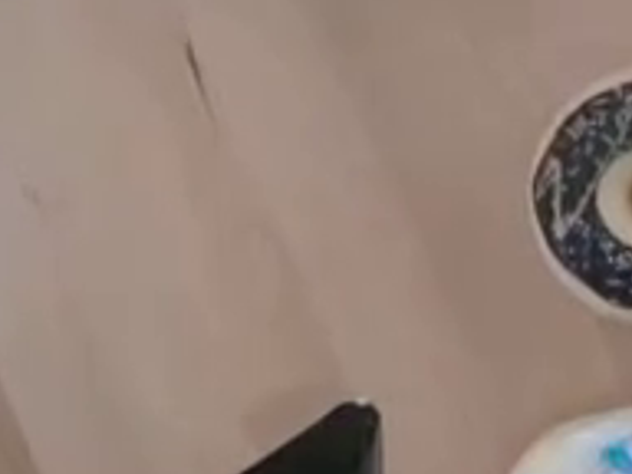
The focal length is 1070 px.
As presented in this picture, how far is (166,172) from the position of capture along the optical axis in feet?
1.384

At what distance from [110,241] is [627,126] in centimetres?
21.1

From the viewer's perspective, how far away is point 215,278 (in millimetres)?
414

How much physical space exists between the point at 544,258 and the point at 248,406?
12.8cm

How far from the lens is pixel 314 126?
1.296 feet

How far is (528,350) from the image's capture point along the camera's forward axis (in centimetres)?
36.2

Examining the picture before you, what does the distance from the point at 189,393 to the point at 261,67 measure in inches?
5.00

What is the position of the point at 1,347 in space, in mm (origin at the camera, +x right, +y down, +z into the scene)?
(-124, 45, 458)

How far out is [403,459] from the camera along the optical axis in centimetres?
38.4

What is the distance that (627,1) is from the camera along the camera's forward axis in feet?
1.129

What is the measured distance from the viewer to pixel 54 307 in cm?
44.6

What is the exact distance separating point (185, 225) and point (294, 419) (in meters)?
0.085

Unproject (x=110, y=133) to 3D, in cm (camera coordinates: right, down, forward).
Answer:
(-7.6, -3.9, 43.2)

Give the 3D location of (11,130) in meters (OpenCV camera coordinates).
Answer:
(-0.117, -0.042, 0.452)

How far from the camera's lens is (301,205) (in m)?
0.398

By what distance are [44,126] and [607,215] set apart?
0.232 m

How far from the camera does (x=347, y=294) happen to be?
391 mm
